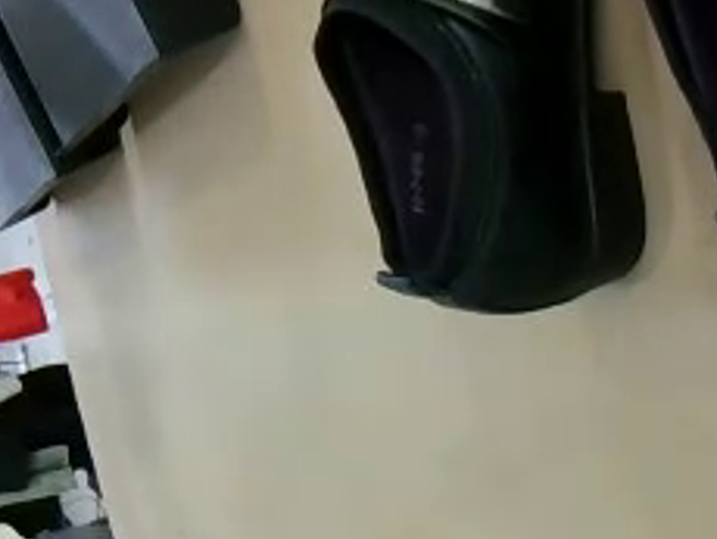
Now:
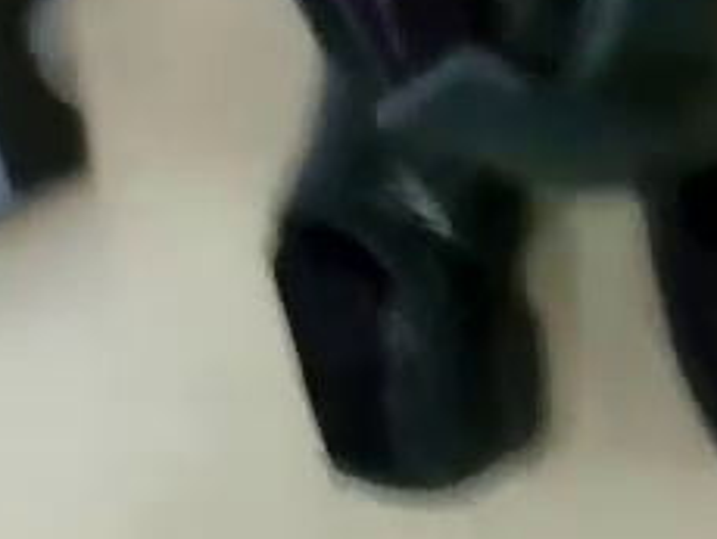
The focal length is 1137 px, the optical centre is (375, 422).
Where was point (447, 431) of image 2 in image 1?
[503, 230]
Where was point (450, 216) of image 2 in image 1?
[494, 2]
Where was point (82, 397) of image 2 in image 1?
[261, 253]
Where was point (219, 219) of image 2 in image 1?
hidden
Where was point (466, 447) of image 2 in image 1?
[533, 248]
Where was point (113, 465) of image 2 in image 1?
[292, 319]
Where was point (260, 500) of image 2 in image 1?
[409, 339]
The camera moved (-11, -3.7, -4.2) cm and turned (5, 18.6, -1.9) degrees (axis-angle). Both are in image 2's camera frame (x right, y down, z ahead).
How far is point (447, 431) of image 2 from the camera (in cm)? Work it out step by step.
In image 1: (503, 230)
Lens distortion: small
Corrected for the turn = (503, 230) rotated by (-5, -18.6, 1.9) degrees = (135, 328)
Parallax in x = 135 - 447 = -312 px
Pixels from centre = 135 - 375 = -240 px
Depth = (focal length * move right - pixels from centre * move ahead) / parallax = (1137 * (-11) - (-240) * (-4.2)) / (-312) = (-12507 - 1008) / (-312) = -13515 / (-312) = 43.3 cm
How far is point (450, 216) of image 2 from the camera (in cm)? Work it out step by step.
In image 1: (494, 2)
Lens distortion: too large to triangulate
Estimated depth ≈ 43.6 cm
